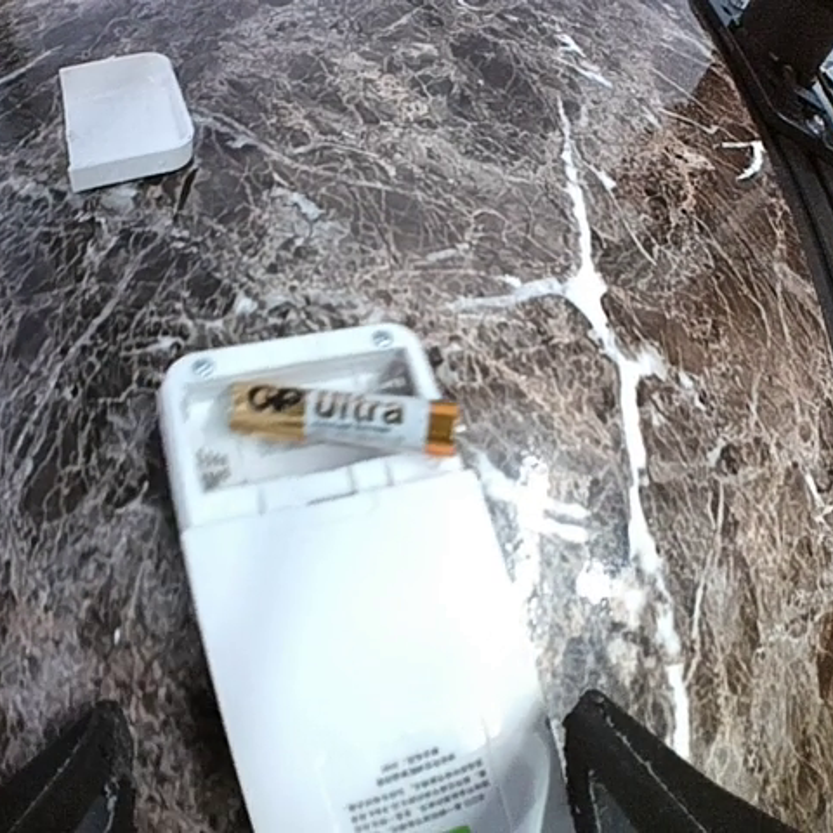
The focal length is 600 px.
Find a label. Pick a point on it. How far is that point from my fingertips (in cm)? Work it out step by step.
Where the fingertips would meet: pixel (352, 734), depth ≈ 9.2 cm
Label: pixel (373, 420), depth ≈ 10.5 cm
Forward = object depth - fingertip depth = 10.5 - 9.2 = 1.3 cm
Right of the fingertips ≈ 0.4 cm
Down from the fingertips ≈ -5.4 cm
Distance = sqrt(forward^2 + right^2 + down^2) = sqrt(1.3^2 + 0.4^2 + (-5.4)^2) = 5.6 cm
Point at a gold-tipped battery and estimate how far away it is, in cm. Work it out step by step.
Pixel: (273, 412)
Edge pixels: (231, 407), (454, 429)
Apparent size = sqrt((454 - 231)^2 + (429 - 407)^2) = 224 px
Physical size ≈ 4.1 cm
Distance = focal length * physical size / apparent size = 600 * 4.1 / 224 = 11.0 cm
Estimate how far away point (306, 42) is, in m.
0.192
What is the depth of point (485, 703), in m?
0.091
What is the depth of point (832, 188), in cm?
22.0
